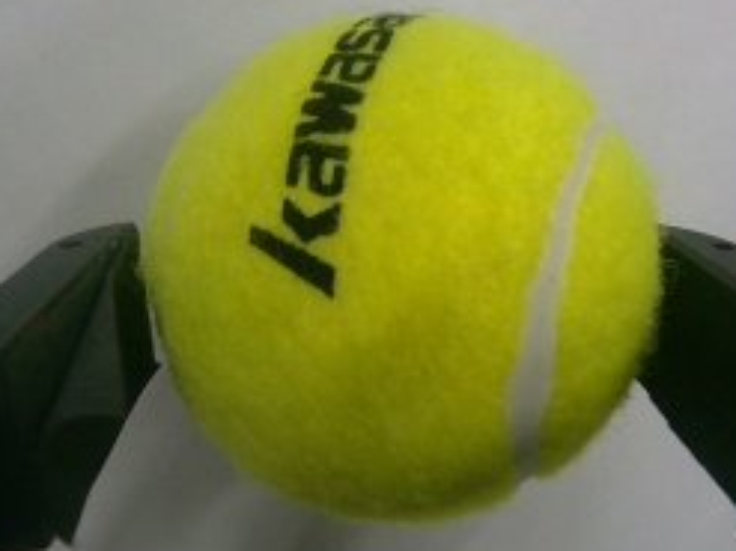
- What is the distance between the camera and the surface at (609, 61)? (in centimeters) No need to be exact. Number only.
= 14
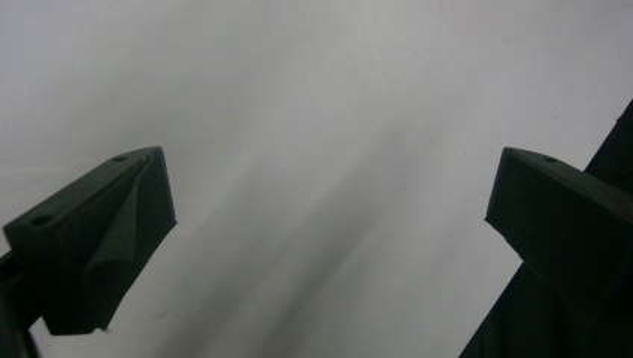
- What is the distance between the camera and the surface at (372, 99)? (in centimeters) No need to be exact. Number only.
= 14
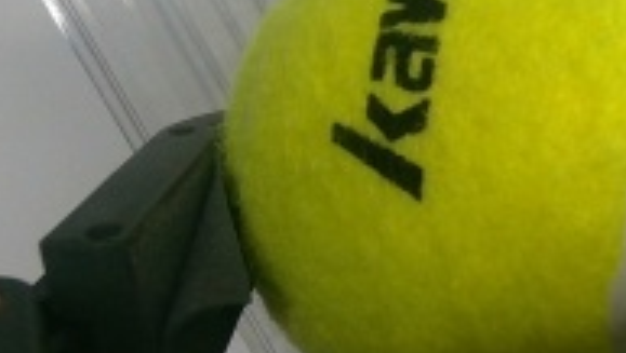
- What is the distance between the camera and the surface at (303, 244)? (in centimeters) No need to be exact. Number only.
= 8
